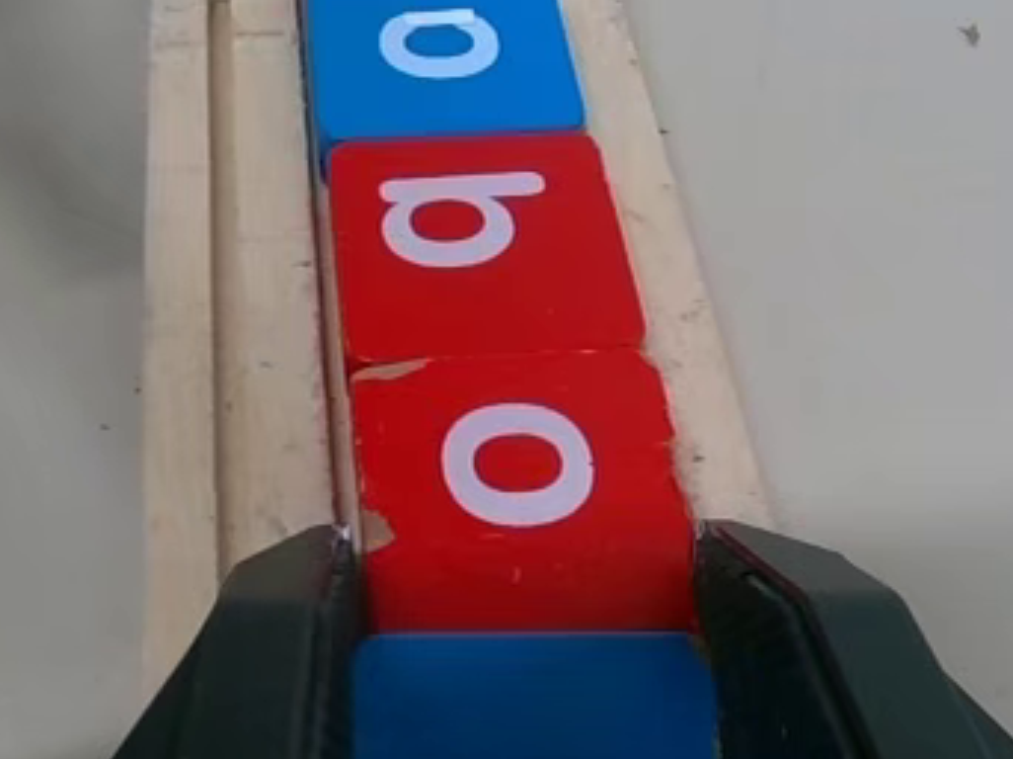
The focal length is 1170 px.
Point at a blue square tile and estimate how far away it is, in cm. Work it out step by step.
Position in the image: (448, 45)
Opposite edges: (309, 68), (564, 32)
Apparent size = sqrt((564 - 309)^2 + (68 - 32)^2) = 258 px
Real size ≈ 3.3 cm
Depth = focal length * real size / apparent size = 1170 * 3.3 / 258 = 15.0 cm
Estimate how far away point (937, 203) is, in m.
0.151
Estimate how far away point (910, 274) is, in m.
0.144
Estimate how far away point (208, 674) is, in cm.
7.3
